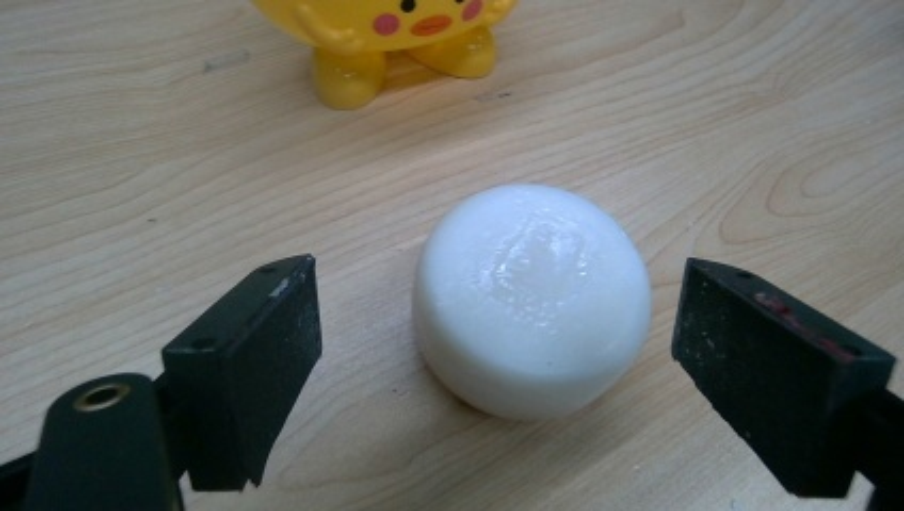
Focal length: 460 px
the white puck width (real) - 2.5 inches
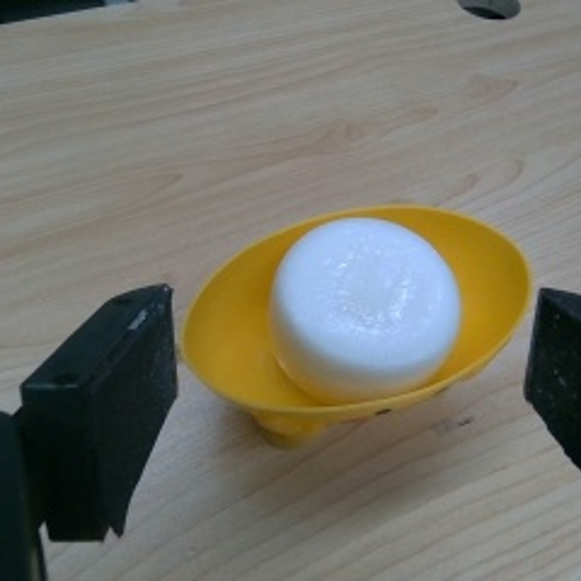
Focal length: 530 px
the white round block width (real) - 2.4 inches
